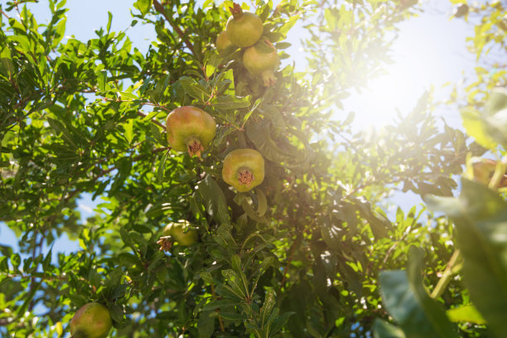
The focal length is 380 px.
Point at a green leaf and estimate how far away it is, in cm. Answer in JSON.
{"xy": [214, 200], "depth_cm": 59.7}
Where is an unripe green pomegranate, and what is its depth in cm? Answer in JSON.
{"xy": [190, 129], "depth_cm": 54.1}
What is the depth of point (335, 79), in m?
0.879
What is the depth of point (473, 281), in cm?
24.3
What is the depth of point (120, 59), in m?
0.803
